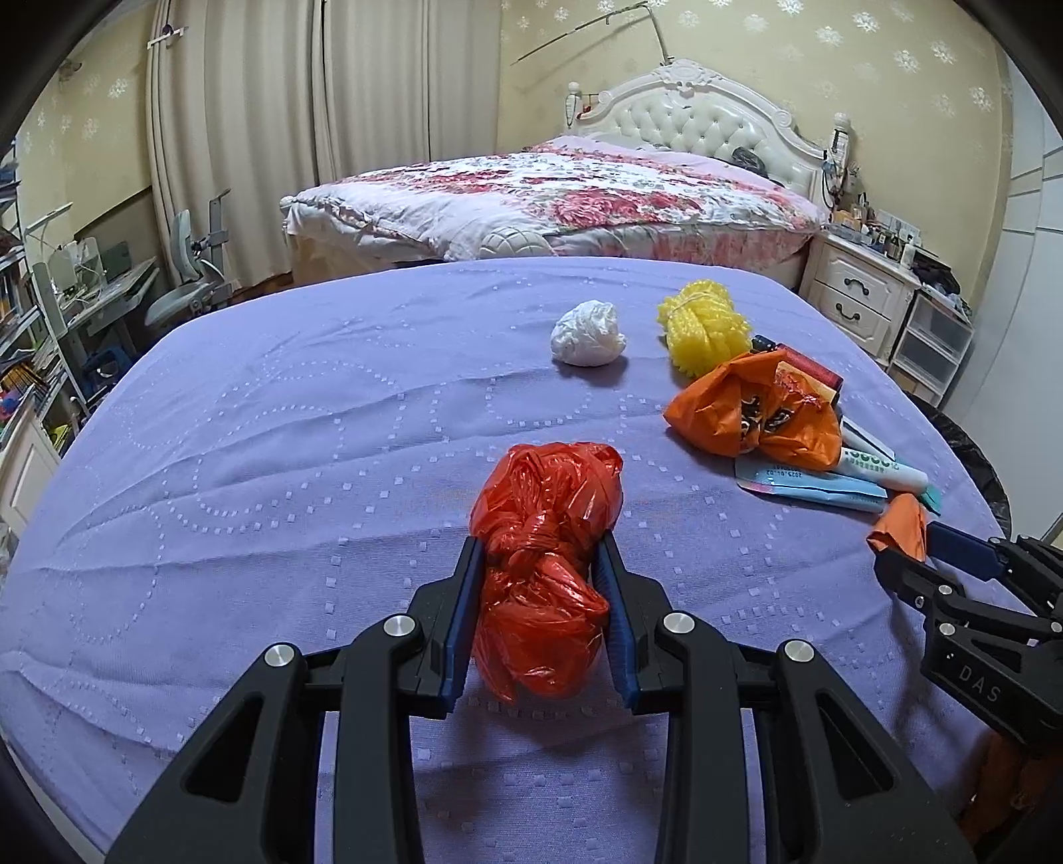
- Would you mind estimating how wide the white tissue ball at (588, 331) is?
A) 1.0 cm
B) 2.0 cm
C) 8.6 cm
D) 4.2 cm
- D)
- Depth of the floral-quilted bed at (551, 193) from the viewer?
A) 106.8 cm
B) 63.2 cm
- B)
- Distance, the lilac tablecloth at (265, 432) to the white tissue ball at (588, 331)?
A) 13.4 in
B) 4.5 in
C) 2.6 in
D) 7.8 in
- D)
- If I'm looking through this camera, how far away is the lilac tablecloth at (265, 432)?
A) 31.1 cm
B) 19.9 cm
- B)
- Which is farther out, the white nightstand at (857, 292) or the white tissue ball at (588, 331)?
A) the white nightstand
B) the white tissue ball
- A)
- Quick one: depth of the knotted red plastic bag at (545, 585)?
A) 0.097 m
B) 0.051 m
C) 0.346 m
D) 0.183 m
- A)
